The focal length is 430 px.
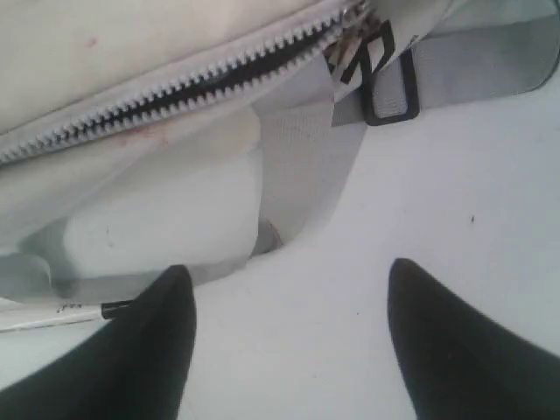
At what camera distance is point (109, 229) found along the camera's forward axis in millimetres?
284

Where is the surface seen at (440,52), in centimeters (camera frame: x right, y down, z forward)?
(8.7, -7.4, 23.5)

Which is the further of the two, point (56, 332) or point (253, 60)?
point (56, 332)

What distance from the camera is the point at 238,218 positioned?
27.5 centimetres

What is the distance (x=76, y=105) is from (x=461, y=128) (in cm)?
20.4

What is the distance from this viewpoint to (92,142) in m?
0.163

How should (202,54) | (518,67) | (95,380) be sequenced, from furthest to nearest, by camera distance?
1. (518,67)
2. (202,54)
3. (95,380)

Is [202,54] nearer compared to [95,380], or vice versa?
[95,380]

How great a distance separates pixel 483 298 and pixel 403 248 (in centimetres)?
5.8

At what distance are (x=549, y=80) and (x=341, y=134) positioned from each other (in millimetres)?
117

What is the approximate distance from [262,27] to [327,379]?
23.2 centimetres

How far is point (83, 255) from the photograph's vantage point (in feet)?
0.942

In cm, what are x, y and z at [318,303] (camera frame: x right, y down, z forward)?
(2.5, 7.3, 27.8)

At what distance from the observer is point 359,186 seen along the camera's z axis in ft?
0.870

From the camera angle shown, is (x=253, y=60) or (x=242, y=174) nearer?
(x=253, y=60)

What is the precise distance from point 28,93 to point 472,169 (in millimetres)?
230

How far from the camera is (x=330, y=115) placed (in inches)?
9.63

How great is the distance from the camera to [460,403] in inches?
3.01

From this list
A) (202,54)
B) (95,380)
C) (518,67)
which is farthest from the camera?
(518,67)

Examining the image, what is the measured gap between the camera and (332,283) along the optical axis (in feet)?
0.905

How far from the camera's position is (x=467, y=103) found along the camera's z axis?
250mm

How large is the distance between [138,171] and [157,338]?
200 mm

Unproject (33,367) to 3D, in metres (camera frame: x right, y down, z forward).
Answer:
(-0.170, 0.122, 0.302)
